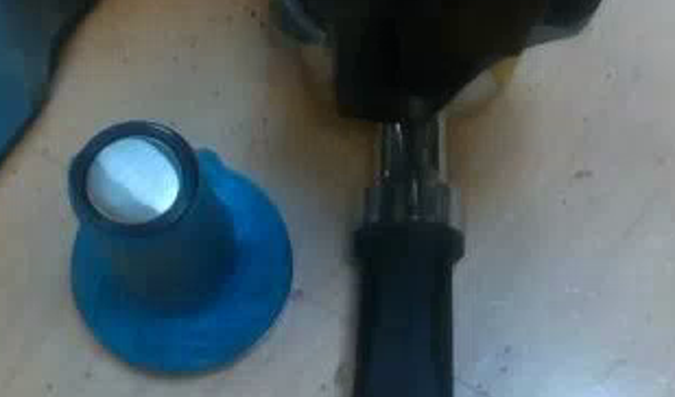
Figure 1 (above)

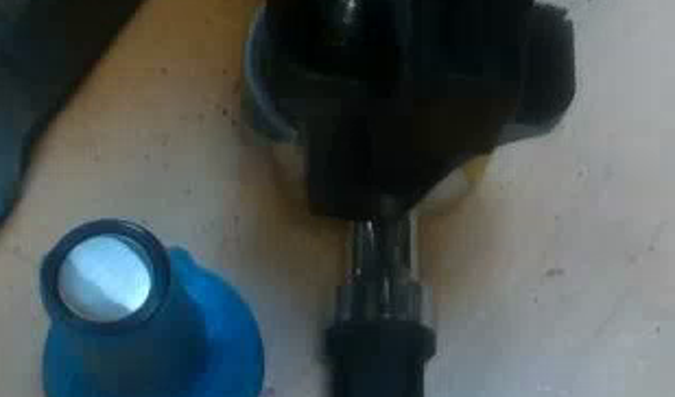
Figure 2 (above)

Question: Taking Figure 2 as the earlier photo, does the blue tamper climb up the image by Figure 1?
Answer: yes

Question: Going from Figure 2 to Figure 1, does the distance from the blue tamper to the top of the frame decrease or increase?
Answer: decrease

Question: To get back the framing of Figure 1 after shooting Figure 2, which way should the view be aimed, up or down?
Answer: down

